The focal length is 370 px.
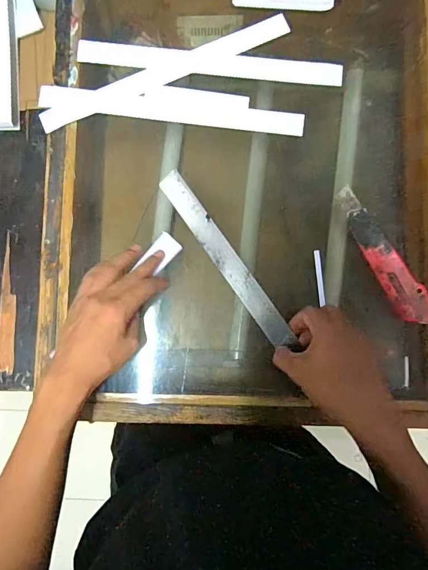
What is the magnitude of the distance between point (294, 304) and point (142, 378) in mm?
263

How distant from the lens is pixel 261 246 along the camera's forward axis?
59.0cm

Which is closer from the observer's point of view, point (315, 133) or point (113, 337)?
point (113, 337)

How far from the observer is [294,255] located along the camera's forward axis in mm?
583

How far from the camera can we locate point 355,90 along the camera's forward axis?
1.862 ft

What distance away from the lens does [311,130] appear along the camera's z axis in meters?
0.593

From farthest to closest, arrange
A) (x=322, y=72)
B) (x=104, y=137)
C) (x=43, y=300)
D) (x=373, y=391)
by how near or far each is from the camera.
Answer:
(x=104, y=137) > (x=322, y=72) > (x=43, y=300) > (x=373, y=391)

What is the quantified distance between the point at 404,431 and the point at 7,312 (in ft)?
1.838

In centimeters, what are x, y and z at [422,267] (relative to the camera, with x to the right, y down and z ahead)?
(25.2, -2.0, 48.3)

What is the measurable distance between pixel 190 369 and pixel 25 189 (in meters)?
0.423

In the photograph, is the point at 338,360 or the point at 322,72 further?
the point at 322,72

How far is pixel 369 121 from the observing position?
0.618 metres

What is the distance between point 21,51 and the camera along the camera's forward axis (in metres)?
0.613

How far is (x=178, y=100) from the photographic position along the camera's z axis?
1.533 ft

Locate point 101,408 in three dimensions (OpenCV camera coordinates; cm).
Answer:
(-13.5, 14.5, 41.6)

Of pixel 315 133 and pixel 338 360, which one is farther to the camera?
pixel 315 133

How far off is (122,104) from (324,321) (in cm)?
35.2

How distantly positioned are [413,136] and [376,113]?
0.386 ft

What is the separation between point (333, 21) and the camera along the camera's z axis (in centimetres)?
58.3

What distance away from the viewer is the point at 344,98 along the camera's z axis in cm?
57.7

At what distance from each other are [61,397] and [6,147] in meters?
0.482

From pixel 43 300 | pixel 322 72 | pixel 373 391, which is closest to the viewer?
pixel 373 391

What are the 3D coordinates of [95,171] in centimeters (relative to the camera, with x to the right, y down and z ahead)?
(-19.1, -17.9, 57.2)
